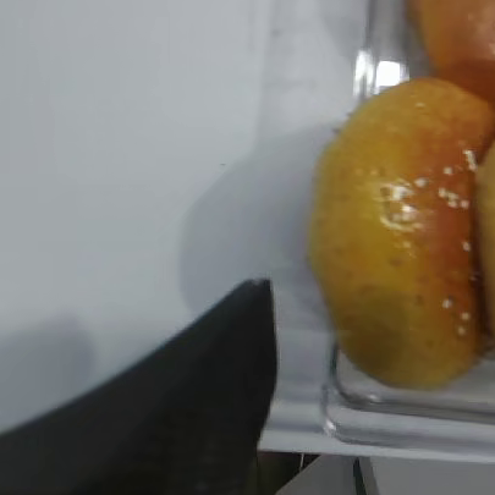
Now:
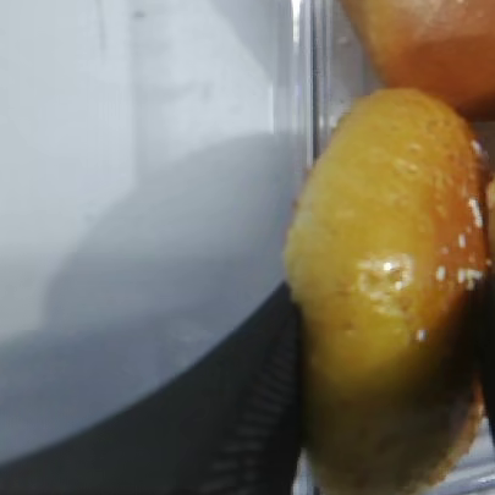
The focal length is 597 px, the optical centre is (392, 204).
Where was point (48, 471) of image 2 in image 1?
on the gripper
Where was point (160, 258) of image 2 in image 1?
[263, 204]
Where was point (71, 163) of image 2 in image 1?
[215, 127]
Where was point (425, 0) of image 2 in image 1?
[468, 21]
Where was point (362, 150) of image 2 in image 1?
[389, 102]
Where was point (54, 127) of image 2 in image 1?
[209, 101]
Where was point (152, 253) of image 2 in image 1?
[257, 199]
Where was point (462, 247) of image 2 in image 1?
[453, 176]
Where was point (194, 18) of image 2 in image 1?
[312, 37]
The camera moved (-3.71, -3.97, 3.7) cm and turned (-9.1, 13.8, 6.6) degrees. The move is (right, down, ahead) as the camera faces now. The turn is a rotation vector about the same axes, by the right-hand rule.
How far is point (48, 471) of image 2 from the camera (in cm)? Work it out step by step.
In image 1: it moves with the camera, so can't triangulate
Estimated depth ≈ 5.5 cm
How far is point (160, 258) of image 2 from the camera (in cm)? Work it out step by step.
In image 1: (263, 204)
Lens distortion: small
Corrected for the turn = (263, 204) rotated by (9.1, -13.8, -6.6) degrees = (94, 129)
Disparity in y = 129 - 258 = -129 px
Pixels from centre = 129 - 204 = -75 px
Depth = (focal length * move down - pixels from centre * move ahead) / disparity = (597 * (-3.97) - (-75) * 3.7) / (-129) = (-2370.09 - (-277.5)) / (-129) = -2092.59 / (-129) = 16.2 cm
